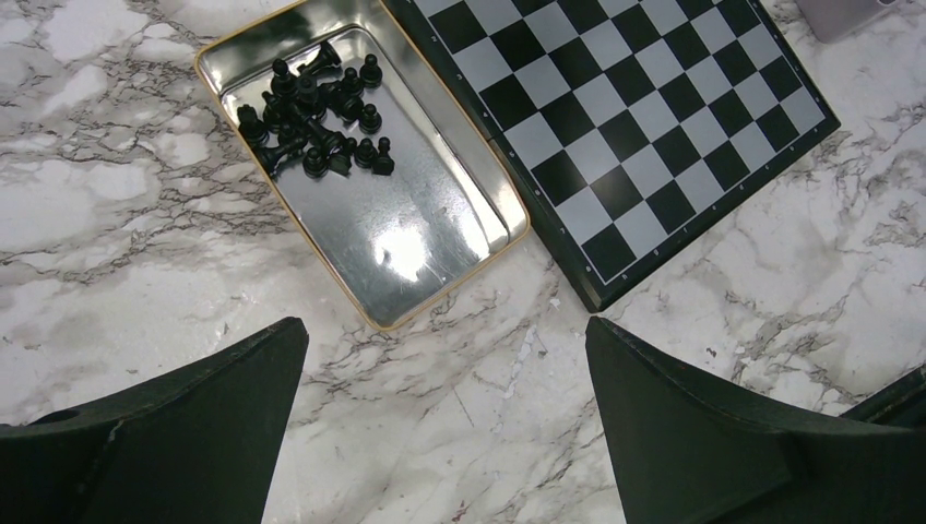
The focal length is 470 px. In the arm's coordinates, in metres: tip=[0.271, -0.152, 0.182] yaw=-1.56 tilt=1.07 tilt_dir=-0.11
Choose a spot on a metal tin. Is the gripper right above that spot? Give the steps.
Metal tin: pixel (437, 235)
Where the gripper would land: (402, 342)
Offset right in the picture ≈ 0.022 m
Offset up in the picture ≈ 0.072 m
Picture right, in the arm's axes = (cos(yaw), sin(yaw)) = (cos(-1.56), sin(-1.56)) = (0.011, -1.000)
Picture up, in the arm's axes = (-sin(yaw), cos(yaw)) = (1.000, 0.011)
Move = offset right × picture right + offset up × picture up = 0.022 × (0.011, -1.000) + 0.072 × (1.000, 0.011) = (0.072, -0.021) m
Goal = tip + move = (0.271, -0.152) + (0.072, -0.021) = (0.343, -0.173) m
Distance to move = √(0.072² + (-0.021)²) = 0.075 m
Lined up (within 0.02 m)? 0.075 ≥ 0.02, so no
